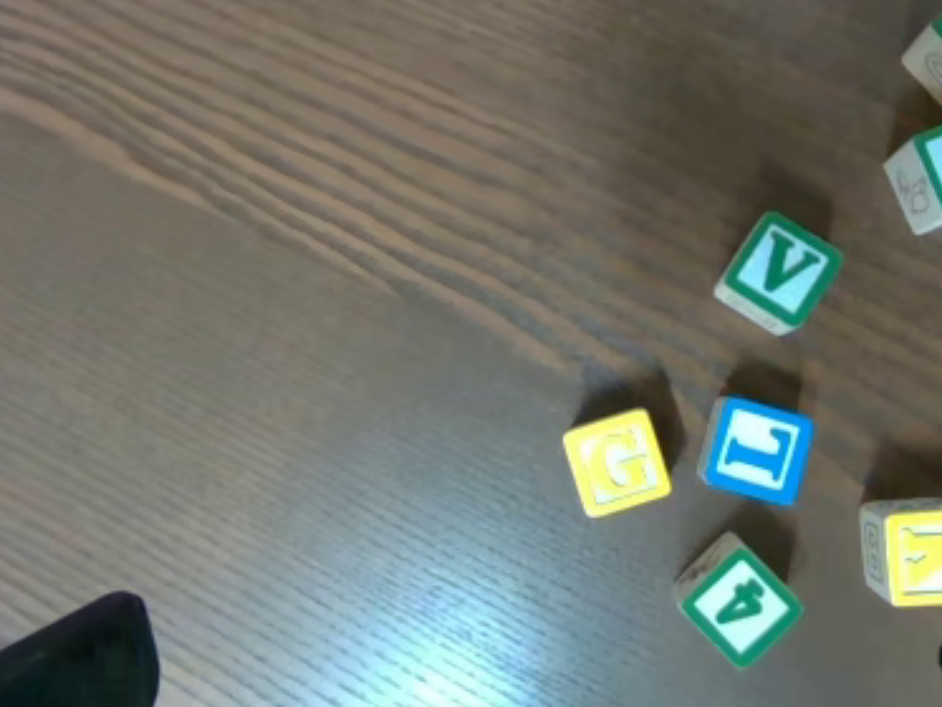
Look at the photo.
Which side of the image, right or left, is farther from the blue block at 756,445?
Left

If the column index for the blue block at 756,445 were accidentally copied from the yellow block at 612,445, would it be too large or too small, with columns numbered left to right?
Too small

